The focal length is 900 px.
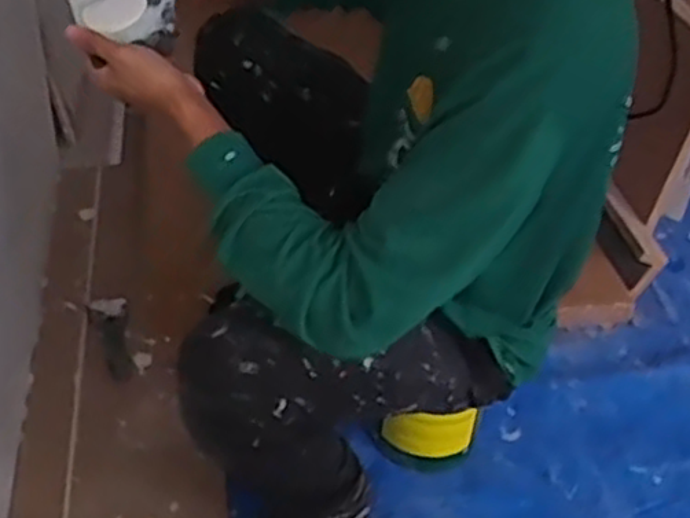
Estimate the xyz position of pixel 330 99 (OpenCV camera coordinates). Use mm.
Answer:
(-20, -217, 1225)

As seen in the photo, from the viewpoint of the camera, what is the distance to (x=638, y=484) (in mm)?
1370

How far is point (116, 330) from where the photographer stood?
151.0 centimetres

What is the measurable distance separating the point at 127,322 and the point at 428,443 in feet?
1.80

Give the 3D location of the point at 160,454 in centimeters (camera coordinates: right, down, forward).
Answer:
(-27.4, 28.9, 132.9)

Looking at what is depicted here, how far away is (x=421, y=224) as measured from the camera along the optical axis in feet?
2.54

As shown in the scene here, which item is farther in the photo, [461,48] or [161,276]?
[161,276]

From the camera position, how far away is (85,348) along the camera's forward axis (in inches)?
58.15

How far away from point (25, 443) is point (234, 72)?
2.102 feet

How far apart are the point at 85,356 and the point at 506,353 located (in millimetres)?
720

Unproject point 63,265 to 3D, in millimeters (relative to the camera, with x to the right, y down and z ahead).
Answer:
(-510, 13, 1617)

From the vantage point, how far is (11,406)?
1.33m

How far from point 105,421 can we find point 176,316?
20.3 cm

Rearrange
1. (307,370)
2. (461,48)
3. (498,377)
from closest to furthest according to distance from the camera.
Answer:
(461,48)
(307,370)
(498,377)

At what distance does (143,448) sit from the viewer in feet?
4.39

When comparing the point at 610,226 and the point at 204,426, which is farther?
the point at 610,226

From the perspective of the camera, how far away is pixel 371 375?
0.95 metres

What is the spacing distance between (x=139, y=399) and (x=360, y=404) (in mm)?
575

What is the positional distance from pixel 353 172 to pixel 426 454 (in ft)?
1.64

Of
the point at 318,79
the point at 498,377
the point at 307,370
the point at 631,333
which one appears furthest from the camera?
the point at 631,333

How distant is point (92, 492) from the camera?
1.27 m

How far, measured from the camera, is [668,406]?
1.49 metres

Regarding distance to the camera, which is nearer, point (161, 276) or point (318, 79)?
point (318, 79)
